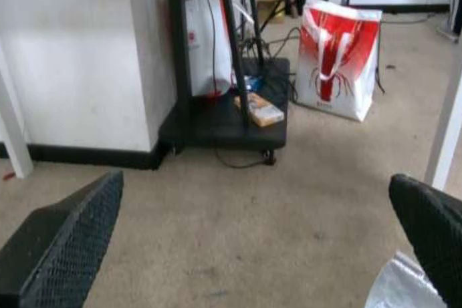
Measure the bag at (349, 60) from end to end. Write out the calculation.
Actual size ≈ 29.0 cm
Edges: (299, 55), (376, 64)
Size in pixels = √((376 - 299)² + (64 - 55)²) = 78 px
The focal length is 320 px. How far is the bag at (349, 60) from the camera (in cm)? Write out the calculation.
Distance from the camera = focal length · actual size / size in pixels = 320 · 29.0 / 78 = 119.0 cm
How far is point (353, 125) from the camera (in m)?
1.222
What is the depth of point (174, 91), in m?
1.192
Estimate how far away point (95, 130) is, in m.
1.035
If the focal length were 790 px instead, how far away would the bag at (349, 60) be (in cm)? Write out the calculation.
Distance from the camera = focal length · actual size / size in pixels = 790 · 29.0 / 78 = 293.7 cm
